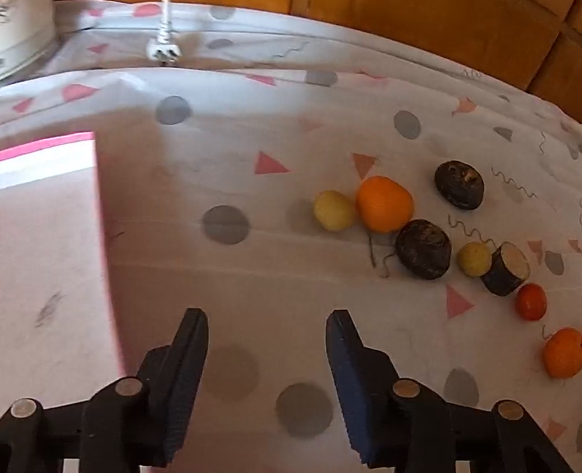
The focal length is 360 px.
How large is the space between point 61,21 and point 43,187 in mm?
272

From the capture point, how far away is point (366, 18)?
0.377 metres

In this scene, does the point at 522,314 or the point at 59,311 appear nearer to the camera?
the point at 59,311

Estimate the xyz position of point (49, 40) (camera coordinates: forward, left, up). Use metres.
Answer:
(0.285, 0.261, 0.214)

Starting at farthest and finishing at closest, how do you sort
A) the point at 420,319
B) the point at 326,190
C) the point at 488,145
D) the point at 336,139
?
the point at 488,145 → the point at 336,139 → the point at 326,190 → the point at 420,319

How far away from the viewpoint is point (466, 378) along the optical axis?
0.646 feet

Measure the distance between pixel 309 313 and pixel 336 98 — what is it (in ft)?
0.658

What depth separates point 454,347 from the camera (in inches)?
8.20

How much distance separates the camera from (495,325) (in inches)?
8.89

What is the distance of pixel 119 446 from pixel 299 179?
222 millimetres

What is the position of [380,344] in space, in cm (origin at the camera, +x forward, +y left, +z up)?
(19.9, -5.2, -6.3)

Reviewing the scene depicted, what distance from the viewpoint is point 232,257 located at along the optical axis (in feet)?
0.682

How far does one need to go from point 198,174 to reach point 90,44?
0.243 metres

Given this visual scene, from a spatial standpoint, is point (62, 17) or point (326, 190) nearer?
point (326, 190)

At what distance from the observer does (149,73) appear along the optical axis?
25.8cm

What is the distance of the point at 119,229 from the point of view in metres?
0.201

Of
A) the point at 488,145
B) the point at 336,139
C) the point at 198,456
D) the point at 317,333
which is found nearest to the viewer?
the point at 198,456

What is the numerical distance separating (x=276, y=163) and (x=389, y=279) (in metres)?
0.115

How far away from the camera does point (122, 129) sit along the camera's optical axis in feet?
0.805

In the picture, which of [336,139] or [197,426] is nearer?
[197,426]

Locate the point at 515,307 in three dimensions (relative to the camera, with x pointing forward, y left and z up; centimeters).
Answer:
(23.8, -17.5, -5.6)

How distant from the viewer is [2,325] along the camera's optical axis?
149 millimetres

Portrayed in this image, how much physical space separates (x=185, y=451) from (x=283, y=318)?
89mm
